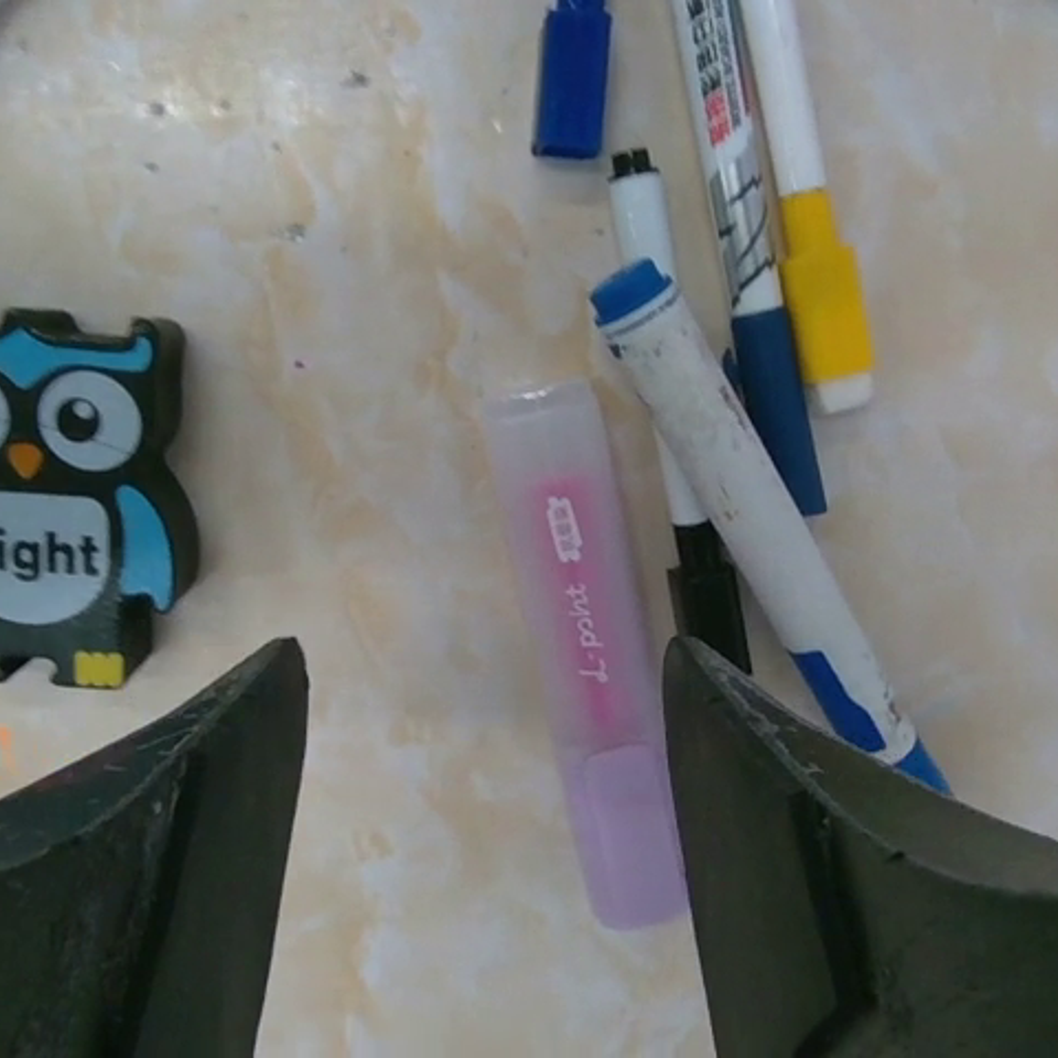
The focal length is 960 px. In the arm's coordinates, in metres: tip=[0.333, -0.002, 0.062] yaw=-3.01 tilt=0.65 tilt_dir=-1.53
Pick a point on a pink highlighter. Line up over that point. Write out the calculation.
Pink highlighter: at (545, 428)
Going straight down, the gripper lands at: (471, 579)
Gap right in the image ≈ 0.013 m
Gap up in the image ≈ 0.033 m
Image right, in the arm's axes = (cos(yaw), sin(yaw)) = (cos(-3.01), sin(-3.01)) = (-0.991, -0.131)
Image up, in the arm's axes = (-sin(yaw), cos(yaw)) = (0.131, -0.991)
Move = gap right × image right + gap up × image up = 0.013 × (-0.991, -0.131) + 0.033 × (0.131, -0.991) = (-0.009, -0.034) m
Target = tip + move = (0.333, -0.002) + (-0.009, -0.034) = (0.324, -0.036) m
Length of the move = √((-0.009)² + (-0.034)²) = 0.035 m
Already lined up (within 0.02 m)? 0.035 ≥ 0.02, so no
